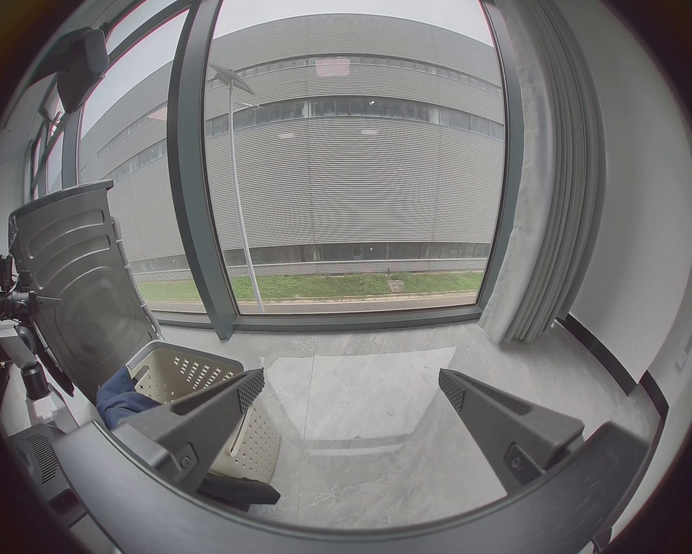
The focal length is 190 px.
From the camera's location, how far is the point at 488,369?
2.158 feet

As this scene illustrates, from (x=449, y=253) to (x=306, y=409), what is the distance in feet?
3.109

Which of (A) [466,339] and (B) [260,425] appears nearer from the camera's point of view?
(B) [260,425]

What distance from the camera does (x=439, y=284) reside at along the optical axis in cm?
96.8

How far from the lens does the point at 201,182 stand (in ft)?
2.119

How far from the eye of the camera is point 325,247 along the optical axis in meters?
0.852

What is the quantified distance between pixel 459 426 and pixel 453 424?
20 millimetres

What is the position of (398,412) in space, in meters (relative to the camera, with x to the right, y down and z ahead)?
(0.180, 0.473, 0.555)

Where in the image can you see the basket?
[181,372]

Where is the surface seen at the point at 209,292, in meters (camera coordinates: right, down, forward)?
(-0.630, 0.073, 0.746)

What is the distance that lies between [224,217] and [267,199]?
9.25 inches

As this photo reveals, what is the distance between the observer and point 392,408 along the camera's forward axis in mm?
570

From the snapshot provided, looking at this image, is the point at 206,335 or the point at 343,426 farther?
the point at 206,335

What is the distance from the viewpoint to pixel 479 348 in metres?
0.777

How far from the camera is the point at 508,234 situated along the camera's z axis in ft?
2.495

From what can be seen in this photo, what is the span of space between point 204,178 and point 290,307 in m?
0.766

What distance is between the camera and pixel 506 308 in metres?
0.704

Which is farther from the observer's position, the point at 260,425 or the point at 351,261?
the point at 351,261
